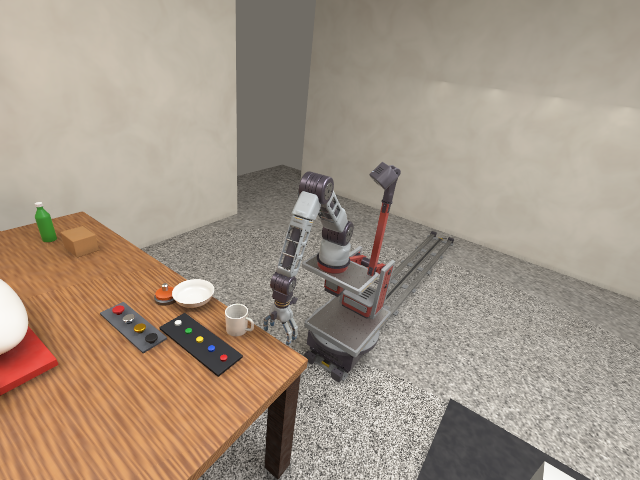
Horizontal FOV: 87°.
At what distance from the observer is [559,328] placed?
2.857 m

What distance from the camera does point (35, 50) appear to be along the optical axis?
2.111 m

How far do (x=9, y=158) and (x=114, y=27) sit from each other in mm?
1159

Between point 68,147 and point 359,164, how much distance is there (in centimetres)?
330.2

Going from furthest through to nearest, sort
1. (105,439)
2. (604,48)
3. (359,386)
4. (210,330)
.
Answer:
(604,48)
(359,386)
(210,330)
(105,439)

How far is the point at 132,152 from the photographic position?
9.275 ft

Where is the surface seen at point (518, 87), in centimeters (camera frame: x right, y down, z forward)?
(199.5, -153.2, 336.6)

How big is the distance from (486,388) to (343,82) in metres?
3.854

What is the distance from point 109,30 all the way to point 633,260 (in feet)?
16.332

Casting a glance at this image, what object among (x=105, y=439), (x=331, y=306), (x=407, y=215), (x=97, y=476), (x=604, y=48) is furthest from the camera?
(x=407, y=215)

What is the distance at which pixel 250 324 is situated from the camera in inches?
57.25

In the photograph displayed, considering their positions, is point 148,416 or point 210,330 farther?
point 210,330

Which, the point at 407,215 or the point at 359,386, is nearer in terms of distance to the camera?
the point at 359,386

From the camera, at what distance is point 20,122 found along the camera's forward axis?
7.139ft

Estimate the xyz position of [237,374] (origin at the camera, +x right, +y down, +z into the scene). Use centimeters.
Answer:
(-30.2, 49.2, 122.5)

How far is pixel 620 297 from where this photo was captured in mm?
3402

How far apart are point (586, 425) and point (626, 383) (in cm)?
65.8

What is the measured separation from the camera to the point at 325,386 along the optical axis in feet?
6.881

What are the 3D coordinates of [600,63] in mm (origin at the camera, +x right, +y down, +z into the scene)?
(2488, -1565, 2970)

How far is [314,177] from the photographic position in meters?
1.220

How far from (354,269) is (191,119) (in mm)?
2379

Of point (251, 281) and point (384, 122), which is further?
point (384, 122)

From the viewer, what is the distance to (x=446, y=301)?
3017mm
